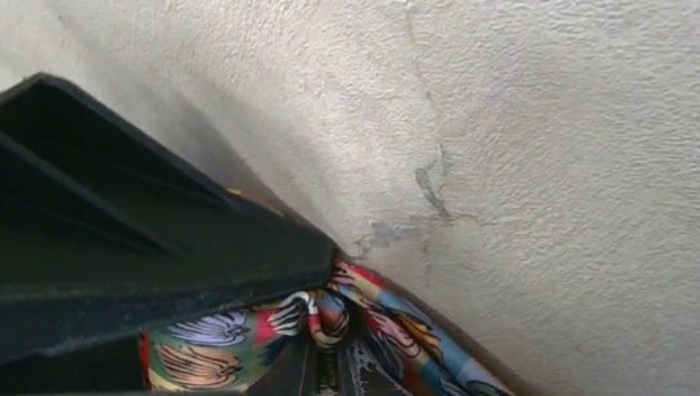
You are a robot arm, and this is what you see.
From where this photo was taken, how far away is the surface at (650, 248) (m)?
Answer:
0.09 meters
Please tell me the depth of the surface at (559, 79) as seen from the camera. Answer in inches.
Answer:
3 inches
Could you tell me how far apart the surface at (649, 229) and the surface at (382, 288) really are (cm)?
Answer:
6 centimeters
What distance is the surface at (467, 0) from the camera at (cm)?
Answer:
9 centimeters
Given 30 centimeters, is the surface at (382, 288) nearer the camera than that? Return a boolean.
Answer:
true
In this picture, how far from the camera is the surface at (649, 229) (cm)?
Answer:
9 centimeters
